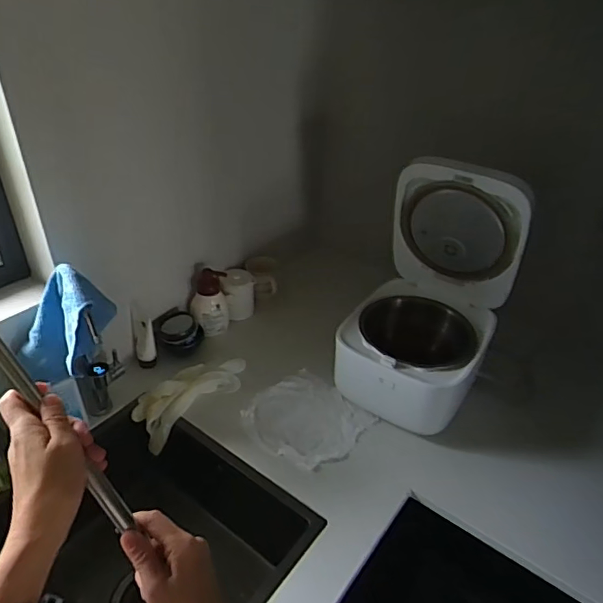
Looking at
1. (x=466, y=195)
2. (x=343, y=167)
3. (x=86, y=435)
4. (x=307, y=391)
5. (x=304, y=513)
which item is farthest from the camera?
(x=343, y=167)

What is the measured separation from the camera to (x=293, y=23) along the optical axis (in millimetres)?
1169

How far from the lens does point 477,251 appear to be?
95.1 cm

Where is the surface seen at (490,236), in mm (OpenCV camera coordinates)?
(355, -122, 909)

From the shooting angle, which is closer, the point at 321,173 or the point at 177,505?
the point at 177,505

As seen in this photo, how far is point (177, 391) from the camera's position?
0.962 meters

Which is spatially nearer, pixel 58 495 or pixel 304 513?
pixel 58 495

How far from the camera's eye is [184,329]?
1059 millimetres

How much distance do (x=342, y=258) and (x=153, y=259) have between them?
534mm

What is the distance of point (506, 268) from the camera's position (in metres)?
0.937

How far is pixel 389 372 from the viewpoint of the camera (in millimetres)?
863

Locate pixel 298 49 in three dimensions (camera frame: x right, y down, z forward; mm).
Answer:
(-7, -626, 1198)

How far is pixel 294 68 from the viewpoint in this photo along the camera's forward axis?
1230mm

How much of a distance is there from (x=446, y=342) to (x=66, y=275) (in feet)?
2.337

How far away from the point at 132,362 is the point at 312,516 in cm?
53.0

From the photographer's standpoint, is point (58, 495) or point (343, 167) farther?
point (343, 167)

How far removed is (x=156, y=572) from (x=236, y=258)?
35.28 inches

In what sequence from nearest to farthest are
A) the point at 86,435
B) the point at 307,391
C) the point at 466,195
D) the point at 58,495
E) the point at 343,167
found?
the point at 58,495 → the point at 86,435 → the point at 466,195 → the point at 307,391 → the point at 343,167

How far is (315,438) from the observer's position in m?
0.927

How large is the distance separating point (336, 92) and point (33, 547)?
3.675ft

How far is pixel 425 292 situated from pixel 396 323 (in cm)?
13.2

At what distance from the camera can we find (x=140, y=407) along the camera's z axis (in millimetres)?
964

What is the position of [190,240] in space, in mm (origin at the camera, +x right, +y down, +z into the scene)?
(-253, -140, 1103)
